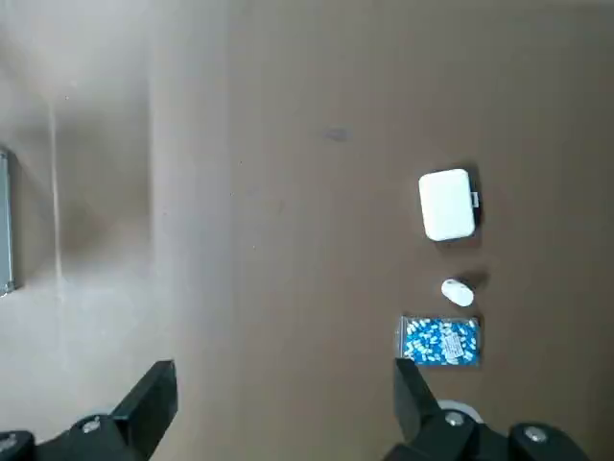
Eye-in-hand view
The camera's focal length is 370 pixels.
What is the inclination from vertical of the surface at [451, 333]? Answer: About 86 degrees
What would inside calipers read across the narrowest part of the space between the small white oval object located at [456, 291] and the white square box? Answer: About 2.8 inches
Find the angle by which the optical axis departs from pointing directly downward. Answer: About 6 degrees
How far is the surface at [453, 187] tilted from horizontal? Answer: About 3 degrees
